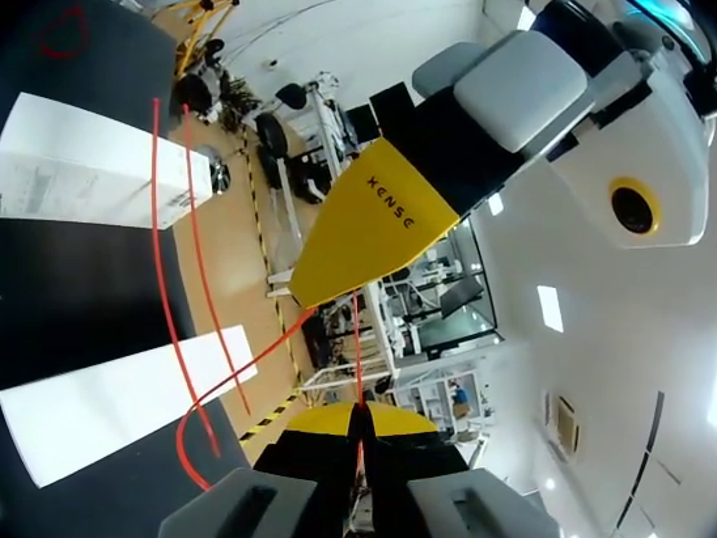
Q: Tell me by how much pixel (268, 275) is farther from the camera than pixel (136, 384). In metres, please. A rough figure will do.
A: Roughly 1.9 metres.
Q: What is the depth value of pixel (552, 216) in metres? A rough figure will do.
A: Roughly 2.4 metres.
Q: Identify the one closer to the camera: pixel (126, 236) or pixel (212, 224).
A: Pixel (126, 236).
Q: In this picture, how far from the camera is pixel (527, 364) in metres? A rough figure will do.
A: Roughly 3.8 metres.
